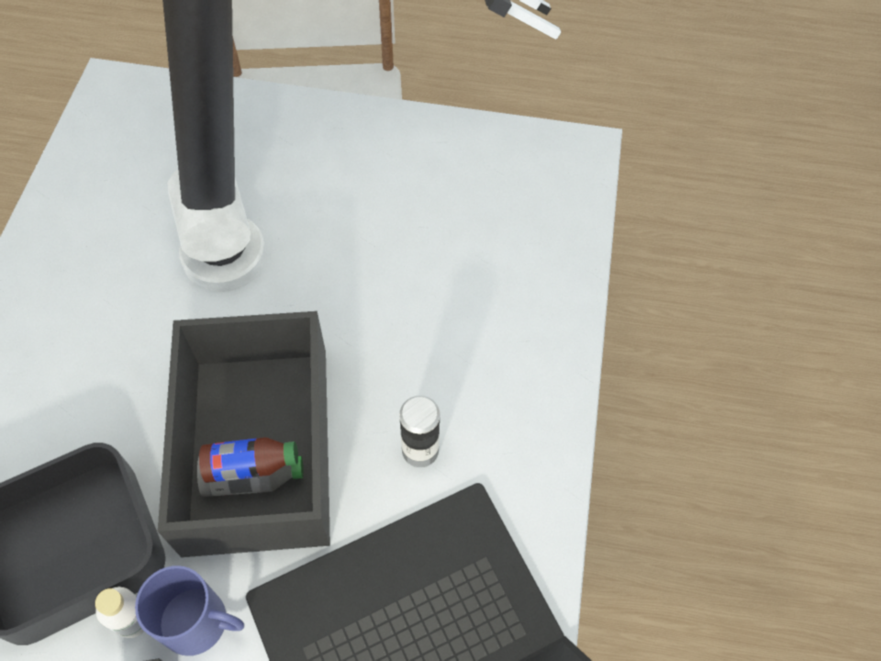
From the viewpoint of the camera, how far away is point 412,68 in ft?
9.427

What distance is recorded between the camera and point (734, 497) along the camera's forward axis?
2.176 meters

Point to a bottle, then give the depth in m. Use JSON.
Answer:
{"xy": [118, 611], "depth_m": 1.070}

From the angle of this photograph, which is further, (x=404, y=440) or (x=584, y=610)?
(x=584, y=610)

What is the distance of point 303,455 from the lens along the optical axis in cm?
126.3

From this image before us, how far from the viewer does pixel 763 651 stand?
1.999 m

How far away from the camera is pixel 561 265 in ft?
4.695

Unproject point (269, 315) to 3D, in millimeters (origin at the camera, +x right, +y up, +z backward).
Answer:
(-239, 21, -1240)

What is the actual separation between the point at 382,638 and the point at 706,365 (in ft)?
4.854

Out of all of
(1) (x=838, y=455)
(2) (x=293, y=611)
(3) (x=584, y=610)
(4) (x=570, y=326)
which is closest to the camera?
(2) (x=293, y=611)

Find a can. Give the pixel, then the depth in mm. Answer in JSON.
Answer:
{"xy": [419, 431], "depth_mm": 1145}

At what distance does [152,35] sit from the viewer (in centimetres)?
293.2

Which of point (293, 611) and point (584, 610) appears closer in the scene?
point (293, 611)

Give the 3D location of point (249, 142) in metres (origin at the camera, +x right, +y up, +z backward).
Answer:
(-0.334, 0.328, -1.549)

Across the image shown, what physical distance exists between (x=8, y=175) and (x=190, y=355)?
5.620 feet

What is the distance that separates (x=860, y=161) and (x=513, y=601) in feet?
7.005

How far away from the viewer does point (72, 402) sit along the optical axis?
1.302 metres

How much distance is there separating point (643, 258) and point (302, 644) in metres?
1.694

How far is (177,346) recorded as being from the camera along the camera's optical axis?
1.214 m
